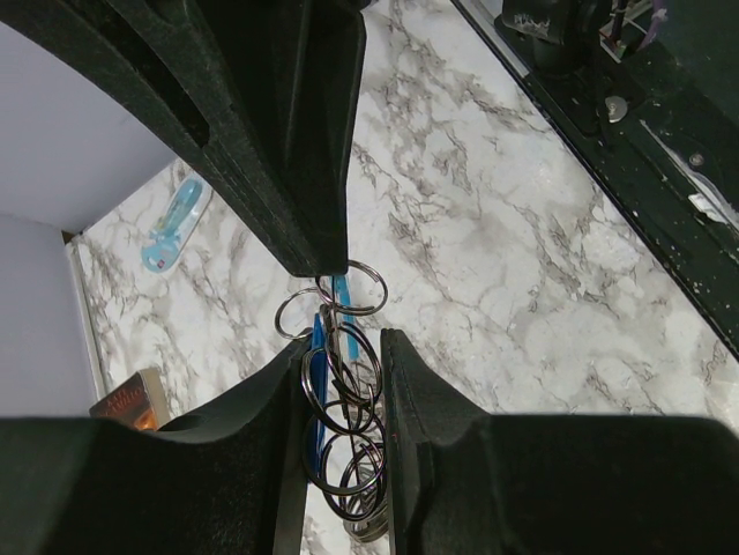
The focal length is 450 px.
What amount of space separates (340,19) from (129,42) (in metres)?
0.06

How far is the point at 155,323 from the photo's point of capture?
0.67 meters

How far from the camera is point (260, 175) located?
0.383 feet

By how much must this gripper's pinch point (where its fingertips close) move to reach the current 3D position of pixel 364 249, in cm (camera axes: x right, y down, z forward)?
(-0.5, -6.1, 41.3)

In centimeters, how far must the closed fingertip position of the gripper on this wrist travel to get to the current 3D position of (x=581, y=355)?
37.0

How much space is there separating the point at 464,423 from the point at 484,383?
42.2 centimetres

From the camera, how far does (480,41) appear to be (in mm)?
563

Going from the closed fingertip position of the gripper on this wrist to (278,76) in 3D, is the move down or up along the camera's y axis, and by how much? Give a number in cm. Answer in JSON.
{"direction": "up", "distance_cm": 7.4}

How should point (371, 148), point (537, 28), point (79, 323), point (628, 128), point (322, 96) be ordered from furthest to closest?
point (79, 323), point (371, 148), point (628, 128), point (537, 28), point (322, 96)

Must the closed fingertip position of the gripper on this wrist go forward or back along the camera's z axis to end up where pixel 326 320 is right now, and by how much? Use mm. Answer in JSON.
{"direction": "back", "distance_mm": 18}

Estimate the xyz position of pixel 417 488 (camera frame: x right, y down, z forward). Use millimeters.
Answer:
(5, 25, 55)

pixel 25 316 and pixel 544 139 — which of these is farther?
pixel 25 316

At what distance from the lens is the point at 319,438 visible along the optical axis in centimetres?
12.7

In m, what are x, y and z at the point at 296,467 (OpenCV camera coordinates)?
(-0.017, 0.041, 0.100)

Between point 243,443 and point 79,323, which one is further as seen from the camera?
point 79,323

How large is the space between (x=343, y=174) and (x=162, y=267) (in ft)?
2.06

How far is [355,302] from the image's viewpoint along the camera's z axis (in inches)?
21.74

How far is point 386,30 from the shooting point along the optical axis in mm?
621

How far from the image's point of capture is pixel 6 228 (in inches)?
28.19

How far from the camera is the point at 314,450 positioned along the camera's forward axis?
121 millimetres

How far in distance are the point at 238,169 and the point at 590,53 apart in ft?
1.61

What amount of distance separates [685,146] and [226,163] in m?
0.49

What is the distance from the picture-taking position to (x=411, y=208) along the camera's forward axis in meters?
0.55

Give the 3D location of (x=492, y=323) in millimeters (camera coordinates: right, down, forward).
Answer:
(127, 42, 486)

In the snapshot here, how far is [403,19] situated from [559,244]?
0.38 metres

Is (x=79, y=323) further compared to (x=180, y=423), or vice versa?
(x=79, y=323)

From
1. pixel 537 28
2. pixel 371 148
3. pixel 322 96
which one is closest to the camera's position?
pixel 322 96
